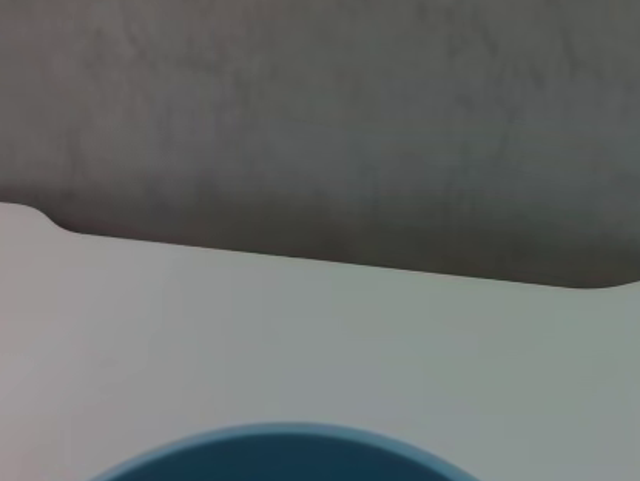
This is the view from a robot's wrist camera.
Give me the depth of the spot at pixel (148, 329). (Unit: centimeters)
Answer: 50.9 centimeters.
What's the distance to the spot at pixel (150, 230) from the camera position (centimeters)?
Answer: 62.8 centimeters.
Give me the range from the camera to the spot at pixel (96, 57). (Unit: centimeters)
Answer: 56.0 centimeters.
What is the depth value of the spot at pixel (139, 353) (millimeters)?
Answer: 491 millimeters.
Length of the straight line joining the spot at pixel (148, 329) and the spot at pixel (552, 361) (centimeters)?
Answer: 21.4 centimeters.
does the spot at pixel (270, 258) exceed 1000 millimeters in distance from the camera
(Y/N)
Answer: N.
